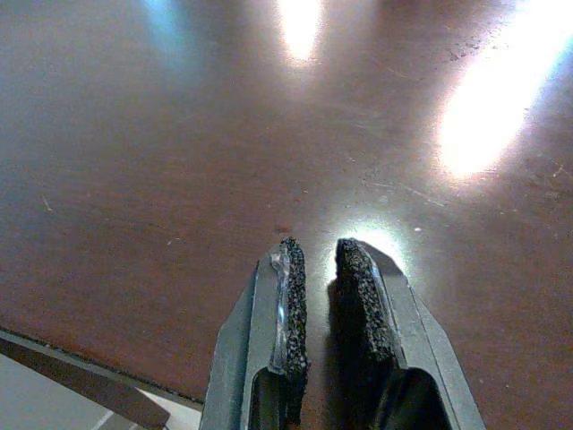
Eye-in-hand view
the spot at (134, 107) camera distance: 19.2 cm
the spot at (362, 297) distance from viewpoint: 8.0 cm
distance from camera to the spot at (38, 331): 11.1 cm
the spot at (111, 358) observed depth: 10.4 cm
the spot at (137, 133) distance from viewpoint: 17.6 cm
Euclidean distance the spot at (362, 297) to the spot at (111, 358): 7.4 cm
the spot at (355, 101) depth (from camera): 18.5 cm
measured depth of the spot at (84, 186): 15.2 cm
